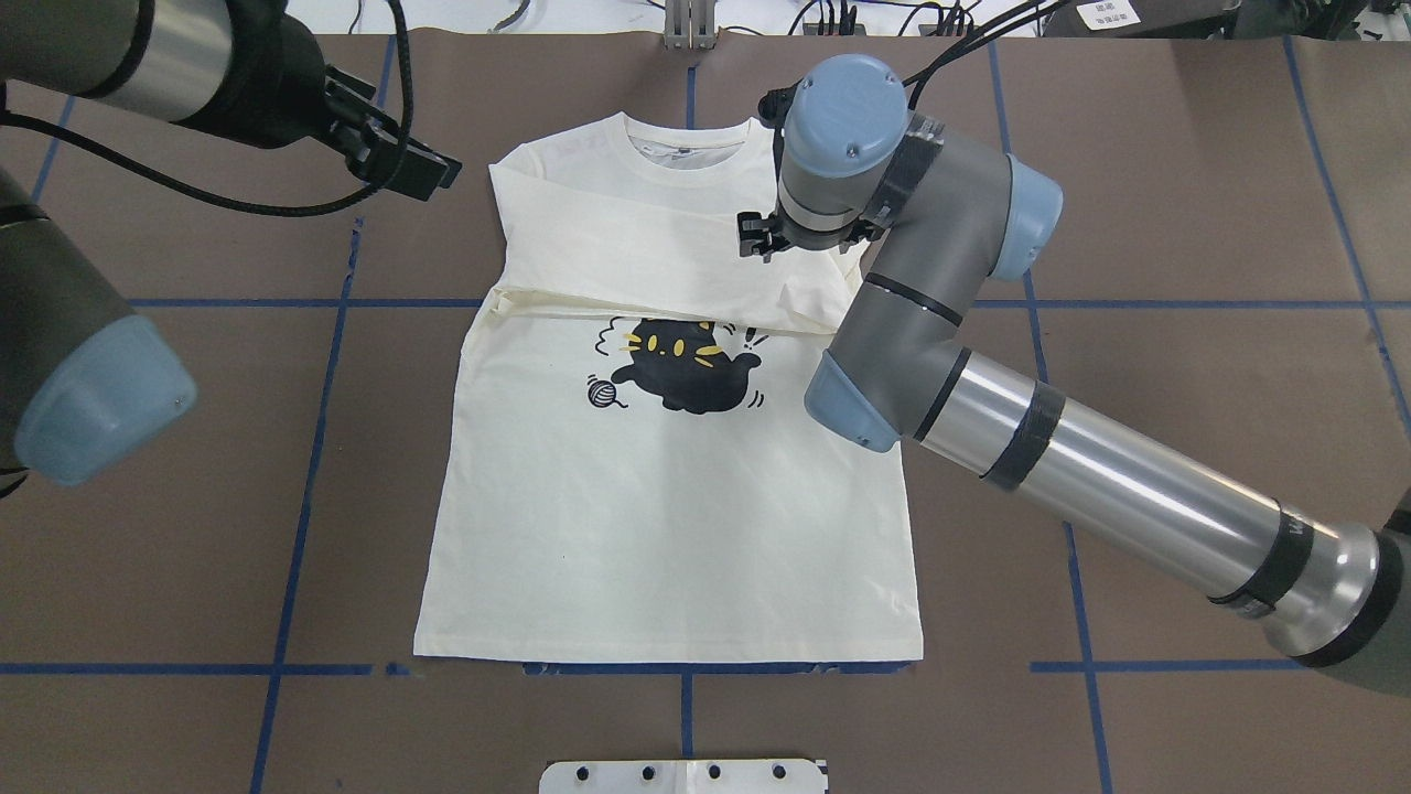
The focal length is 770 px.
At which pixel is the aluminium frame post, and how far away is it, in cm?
(689, 24), 99.1 cm
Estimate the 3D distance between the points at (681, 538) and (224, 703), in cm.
46.3
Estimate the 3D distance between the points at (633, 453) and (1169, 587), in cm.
57.1
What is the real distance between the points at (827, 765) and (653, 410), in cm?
39.4
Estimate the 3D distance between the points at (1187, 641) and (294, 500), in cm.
92.6
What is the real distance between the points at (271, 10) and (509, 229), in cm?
54.0
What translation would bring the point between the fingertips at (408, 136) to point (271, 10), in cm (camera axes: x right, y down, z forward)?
0.3, -0.1, -17.5
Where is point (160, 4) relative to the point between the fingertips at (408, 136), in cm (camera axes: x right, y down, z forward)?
-2.6, 1.4, -21.0
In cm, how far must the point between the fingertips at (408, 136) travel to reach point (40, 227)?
24.4
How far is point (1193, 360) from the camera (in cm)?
88.3
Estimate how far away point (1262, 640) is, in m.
0.774
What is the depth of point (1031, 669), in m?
0.760
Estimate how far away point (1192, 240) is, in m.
0.936
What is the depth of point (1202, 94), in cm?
102.0
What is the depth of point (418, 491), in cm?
81.9
